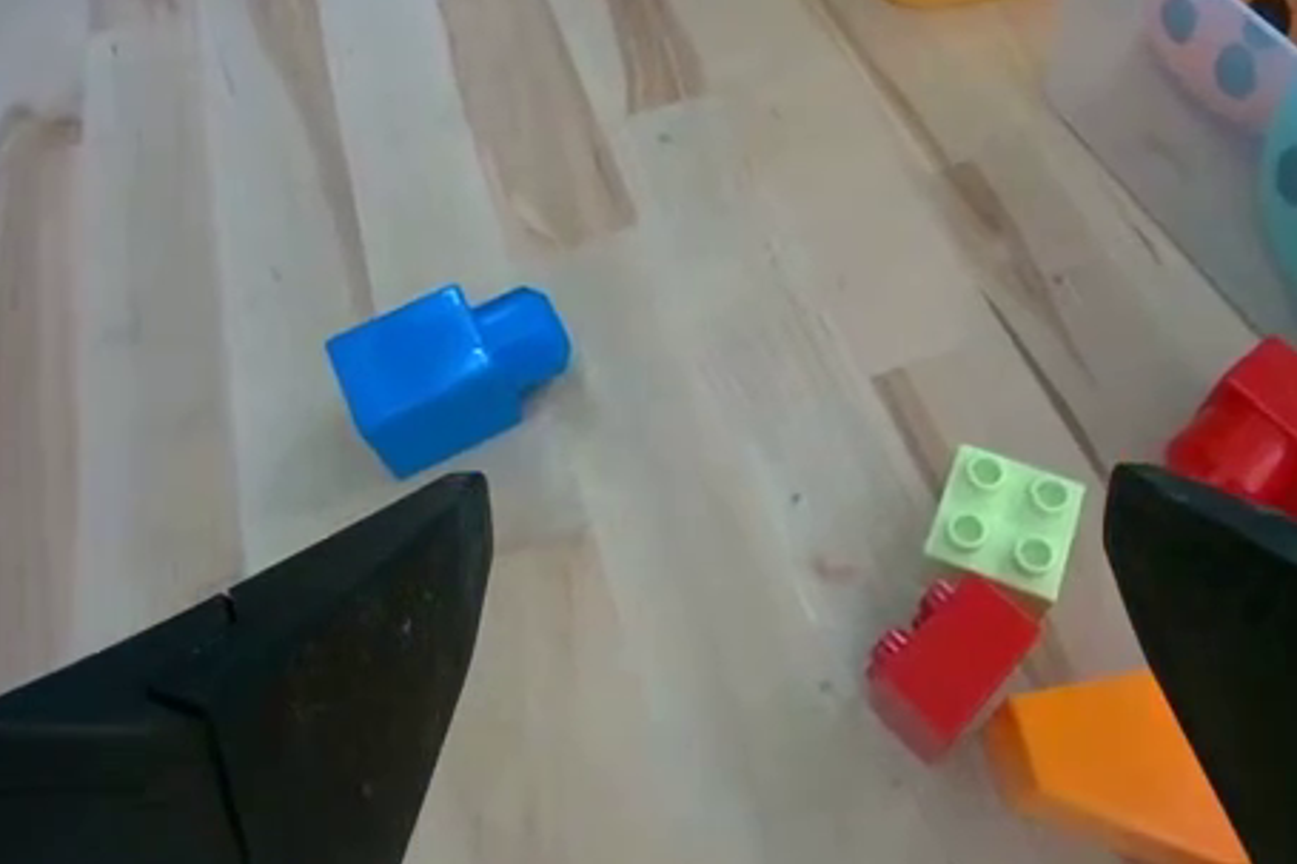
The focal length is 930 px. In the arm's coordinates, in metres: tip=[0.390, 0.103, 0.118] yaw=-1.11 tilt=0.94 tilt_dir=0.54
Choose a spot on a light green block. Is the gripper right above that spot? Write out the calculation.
Light green block: at (1007, 514)
Spot straight below the gripper: (843, 737)
Gap right in the picture ≈ 0.042 m
Gap up in the picture ≈ 0.046 m
Picture right, in the arm's axes = (cos(yaw), sin(yaw)) = (cos(-1.11), sin(-1.11)) = (0.445, -0.896)
Picture up, in the arm's axes = (-sin(yaw), cos(yaw)) = (0.896, 0.445)
Move = gap right × picture right + gap up × picture up = 0.042 × (0.445, -0.896) + 0.046 × (0.896, 0.445) = (0.060, -0.017) m
New position = tip + move = (0.390, 0.103) + (0.060, -0.017) = (0.450, 0.086) m
Distance to move = √(0.060² + (-0.017)²) = 0.062 m
Lined up (within 0.02 m)? 0.062 ≥ 0.02, so no
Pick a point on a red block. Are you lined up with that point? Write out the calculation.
Red block: at (944, 662)
Spot straight below the gripper: (843, 737)
Gap right in the picture ≈ 0.022 m
Gap up in the picture ≈ 0.008 m
Picture right, in the arm's axes = (cos(yaw), sin(yaw)) = (cos(-1.11), sin(-1.11)) = (0.445, -0.896)
Picture up, in the arm's axes = (-sin(yaw), cos(yaw)) = (0.896, 0.445)
Move = gap right × picture right + gap up × picture up = 0.022 × (0.445, -0.896) + 0.008 × (0.896, 0.445) = (0.017, -0.016) m
New position = tip + move = (0.390, 0.103) + (0.017, -0.016) = (0.407, 0.087) m
Distance to move = √(0.017² + (-0.016)²) = 0.023 m
Lined up (within 0.02 m)? 0.023 ≥ 0.02, so no
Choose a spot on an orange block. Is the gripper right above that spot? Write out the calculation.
Orange block: at (1096, 765)
Spot straight below the gripper: (843, 737)
Gap right in the picture ≈ 0.049 m
Gap up in the picture ≈ -0.012 m
Picture right, in the arm's axes = (cos(yaw), sin(yaw)) = (cos(-1.11), sin(-1.11)) = (0.445, -0.896)
Picture up, in the arm's axes = (-sin(yaw), cos(yaw)) = (0.896, 0.445)
Move = gap right × picture right + gap up × picture up = 0.049 × (0.445, -0.896) + (-0.012) × (0.896, 0.445) = (0.011, -0.049) m
New position = tip + move = (0.390, 0.103) + (0.011, -0.049) = (0.401, 0.054) m
Distance to move = √(0.011² + (-0.049)²) = 0.050 m
Lined up (within 0.02 m)? 0.050 ≥ 0.02, so no
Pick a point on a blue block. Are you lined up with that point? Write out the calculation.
Blue block: at (443, 363)
Spot straight below the gripper: (843, 737)
Gap right in the picture ≈ -0.097 m
Gap up in the picture ≈ 0.085 m
Picture right, in the arm's axes = (cos(yaw), sin(yaw)) = (cos(-1.11), sin(-1.11)) = (0.445, -0.896)
Picture up, in the arm's axes = (-sin(yaw), cos(yaw)) = (0.896, 0.445)
Move = gap right × picture right + gap up × picture up = -0.097 × (0.445, -0.896) + 0.085 × (0.896, 0.445) = (0.033, 0.125) m
New position = tip + move = (0.390, 0.103) + (0.033, 0.125) = (0.423, 0.228) m
Distance to move = √(0.033² + 0.125²) = 0.129 m
Lined up (within 0.02 m)? 0.129 ≥ 0.02, so no
